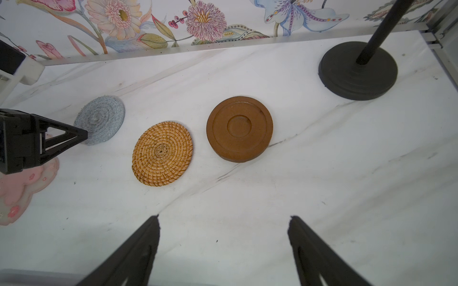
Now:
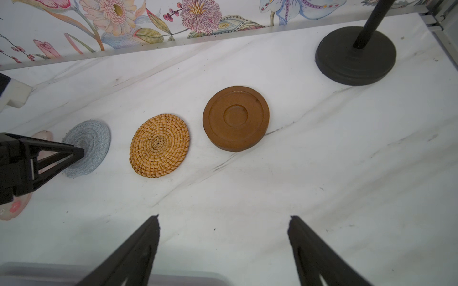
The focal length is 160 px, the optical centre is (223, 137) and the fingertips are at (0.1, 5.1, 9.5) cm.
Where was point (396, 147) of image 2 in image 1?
[396, 164]
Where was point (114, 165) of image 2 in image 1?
[116, 172]
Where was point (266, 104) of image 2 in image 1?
[269, 115]
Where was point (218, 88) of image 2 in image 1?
[222, 97]
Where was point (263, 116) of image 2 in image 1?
[267, 128]
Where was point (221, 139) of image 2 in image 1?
[224, 149]
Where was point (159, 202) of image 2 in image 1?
[161, 211]
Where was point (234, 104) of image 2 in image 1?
[238, 114]
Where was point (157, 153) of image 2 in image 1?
[160, 161]
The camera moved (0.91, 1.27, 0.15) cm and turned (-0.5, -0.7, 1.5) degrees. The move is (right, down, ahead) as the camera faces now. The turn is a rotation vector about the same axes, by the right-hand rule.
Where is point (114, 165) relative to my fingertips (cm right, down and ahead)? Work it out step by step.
Same point in image 1: (116, 172)
Lens distortion: small
Corrected for the turn = (116, 172) rotated by (0.5, 0.7, -1.5) degrees = (120, 173)
Disparity in y = 173 - 165 = 8 px, too small to triangulate
Depth ≈ 27.3 cm
Right of the camera ≈ -18.5 cm
Down from the camera ≈ 4.6 cm
Offset = (right, down, depth) - fingertips = (-18.5, 4.6, 27.3) - (0.1, 5.1, 9.5) = (-18.6, -0.5, 17.8) cm
Between the fingers? no
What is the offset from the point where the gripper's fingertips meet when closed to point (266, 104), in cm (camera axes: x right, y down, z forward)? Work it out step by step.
Same point in image 1: (269, 115)
Lens distortion: small
Corrected for the turn = (269, 115) rotated by (0.5, 0.7, -1.5) degrees = (271, 112)
Disparity in y = 112 - 104 = 8 px, too small to triangulate
Depth ≈ 25.8 cm
Right of the camera ≈ 6.8 cm
Down from the camera ≈ -4.9 cm
Offset = (right, down, depth) - fingertips = (6.8, -4.9, 25.8) - (0.1, 5.1, 9.5) = (6.7, -10.0, 16.3) cm
Between the fingers? no
